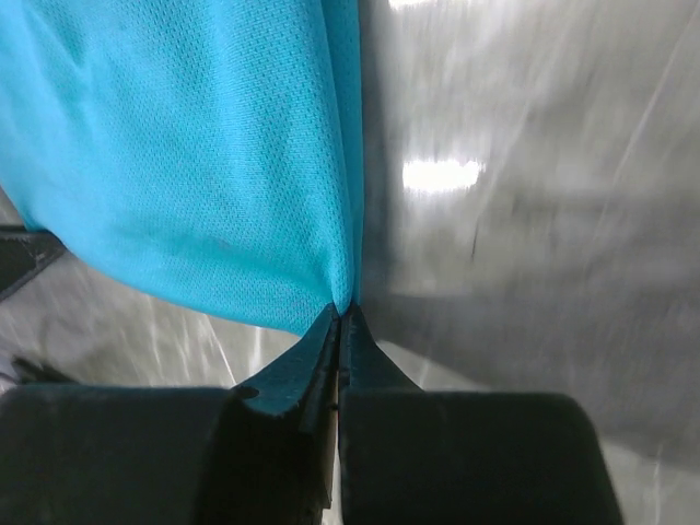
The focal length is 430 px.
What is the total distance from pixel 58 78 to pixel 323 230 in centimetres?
13.1

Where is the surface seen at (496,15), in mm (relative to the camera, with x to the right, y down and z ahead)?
(28, -50, 87)

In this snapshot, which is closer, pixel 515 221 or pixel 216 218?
pixel 515 221

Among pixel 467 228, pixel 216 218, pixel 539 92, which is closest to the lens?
pixel 539 92

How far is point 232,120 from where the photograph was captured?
12.6cm

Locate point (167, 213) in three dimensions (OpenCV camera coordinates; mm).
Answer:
(-74, -18, 166)

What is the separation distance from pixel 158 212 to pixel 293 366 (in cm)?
11.1

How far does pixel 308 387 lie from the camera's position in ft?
0.252

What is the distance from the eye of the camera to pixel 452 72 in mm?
97

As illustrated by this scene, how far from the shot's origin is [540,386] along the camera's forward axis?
122 mm

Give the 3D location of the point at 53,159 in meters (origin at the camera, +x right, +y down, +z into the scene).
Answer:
(-0.144, -0.048, 0.200)

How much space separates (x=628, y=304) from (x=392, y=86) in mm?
76

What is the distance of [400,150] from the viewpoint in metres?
0.113

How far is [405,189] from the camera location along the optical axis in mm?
118

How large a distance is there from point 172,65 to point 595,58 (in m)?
0.117

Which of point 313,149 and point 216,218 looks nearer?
point 313,149

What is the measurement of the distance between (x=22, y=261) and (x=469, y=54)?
271 mm

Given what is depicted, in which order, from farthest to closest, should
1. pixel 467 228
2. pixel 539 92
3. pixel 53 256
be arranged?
pixel 53 256 > pixel 467 228 > pixel 539 92

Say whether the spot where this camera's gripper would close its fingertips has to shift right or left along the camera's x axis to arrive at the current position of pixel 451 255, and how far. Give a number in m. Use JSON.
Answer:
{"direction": "right", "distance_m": 0.031}

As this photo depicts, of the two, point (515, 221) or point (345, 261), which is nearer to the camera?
point (515, 221)

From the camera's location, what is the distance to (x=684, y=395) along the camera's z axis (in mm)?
100

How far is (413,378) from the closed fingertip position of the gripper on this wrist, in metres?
0.033

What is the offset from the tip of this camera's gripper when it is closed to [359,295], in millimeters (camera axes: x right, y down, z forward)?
(6, -7, -9)

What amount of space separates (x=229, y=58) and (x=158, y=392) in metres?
0.108

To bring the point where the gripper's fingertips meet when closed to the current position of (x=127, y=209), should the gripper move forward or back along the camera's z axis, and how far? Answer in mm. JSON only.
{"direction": "forward", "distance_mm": 29}

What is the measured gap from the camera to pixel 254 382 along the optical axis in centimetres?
8.1

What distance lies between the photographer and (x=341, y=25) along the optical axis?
103mm
